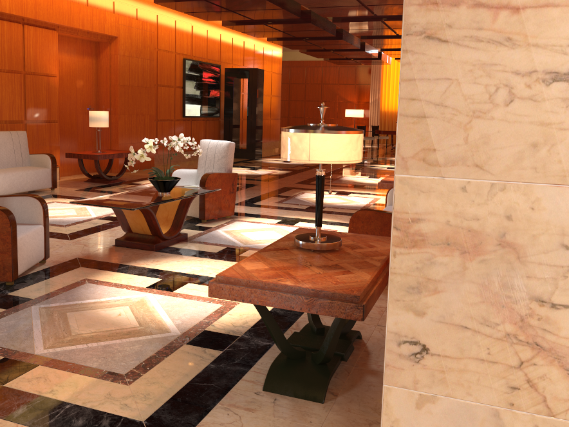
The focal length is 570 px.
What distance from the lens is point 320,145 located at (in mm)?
2914

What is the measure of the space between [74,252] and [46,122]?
5.32 m

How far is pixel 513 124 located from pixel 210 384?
80.5 inches

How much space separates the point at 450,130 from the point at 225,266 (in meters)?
3.71

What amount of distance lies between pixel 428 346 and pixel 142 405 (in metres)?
1.59

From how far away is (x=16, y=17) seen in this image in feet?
29.0

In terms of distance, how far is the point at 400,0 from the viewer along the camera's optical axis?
961cm

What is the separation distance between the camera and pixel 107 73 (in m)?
11.3

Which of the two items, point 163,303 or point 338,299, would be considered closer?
point 338,299

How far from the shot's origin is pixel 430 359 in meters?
1.59

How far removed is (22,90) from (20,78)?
188mm

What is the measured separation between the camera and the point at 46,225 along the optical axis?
15.8 ft

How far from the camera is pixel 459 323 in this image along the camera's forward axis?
61.0 inches

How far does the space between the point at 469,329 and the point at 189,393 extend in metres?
1.67

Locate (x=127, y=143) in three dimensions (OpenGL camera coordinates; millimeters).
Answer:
(-3268, 1462, -11756)

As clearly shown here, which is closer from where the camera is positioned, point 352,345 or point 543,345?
point 543,345

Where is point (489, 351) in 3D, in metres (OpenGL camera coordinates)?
(0.54, -0.36, -1.54)

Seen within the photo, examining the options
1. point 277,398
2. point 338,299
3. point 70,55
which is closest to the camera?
point 338,299

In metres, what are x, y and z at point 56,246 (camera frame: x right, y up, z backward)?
(-2.20, -0.32, -5.48)

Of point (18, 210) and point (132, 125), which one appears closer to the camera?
point (18, 210)

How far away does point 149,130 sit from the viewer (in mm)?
12478

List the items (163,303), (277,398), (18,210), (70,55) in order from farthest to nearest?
(70,55)
(18,210)
(163,303)
(277,398)

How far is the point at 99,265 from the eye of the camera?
4919mm
